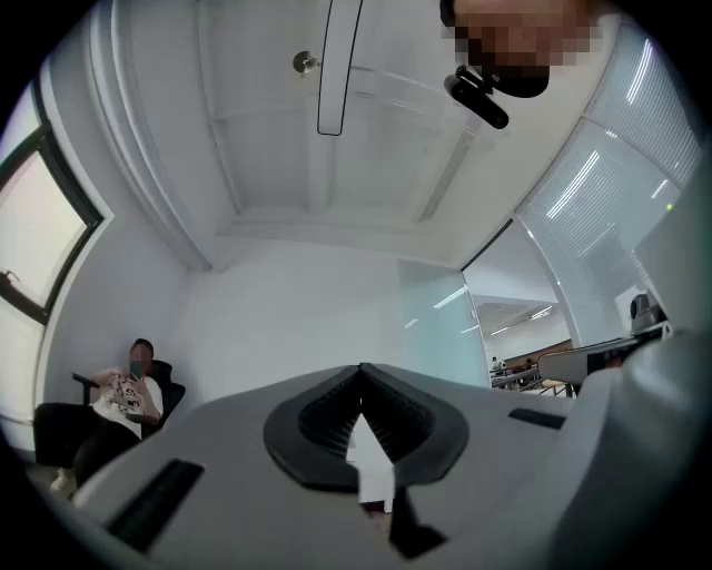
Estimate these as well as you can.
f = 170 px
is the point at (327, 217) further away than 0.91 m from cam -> Yes.
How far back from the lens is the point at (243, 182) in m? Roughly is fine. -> Roughly 1.8 m.
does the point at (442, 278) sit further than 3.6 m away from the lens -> No.
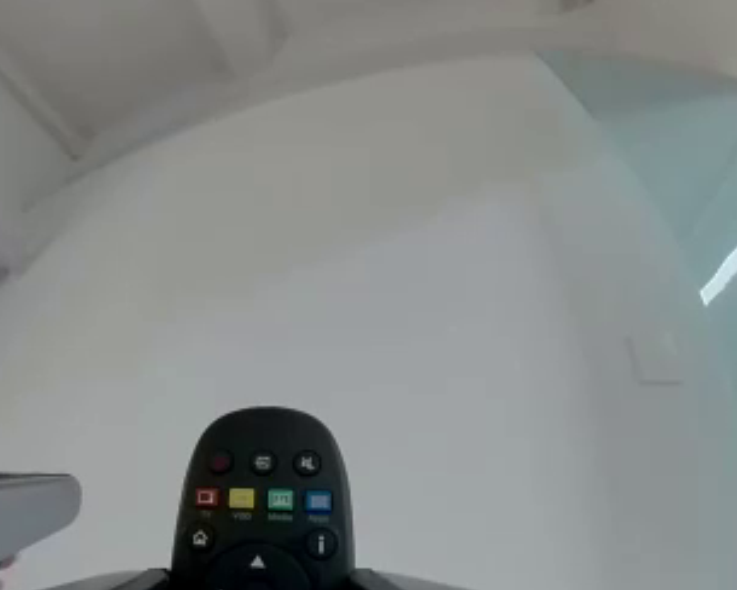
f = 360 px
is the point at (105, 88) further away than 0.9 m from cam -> Yes.
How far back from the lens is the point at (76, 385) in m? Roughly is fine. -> Roughly 0.7 m.
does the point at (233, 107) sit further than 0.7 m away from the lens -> Yes.
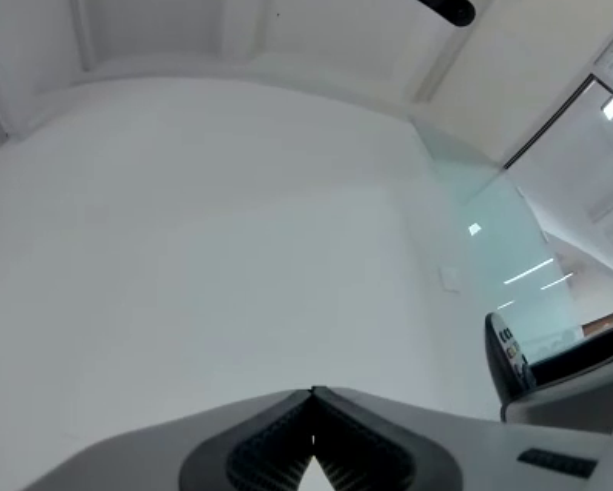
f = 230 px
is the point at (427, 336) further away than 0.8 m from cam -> No.
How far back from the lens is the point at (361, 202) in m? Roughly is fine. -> Roughly 0.8 m.
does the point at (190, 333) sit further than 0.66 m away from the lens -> No.
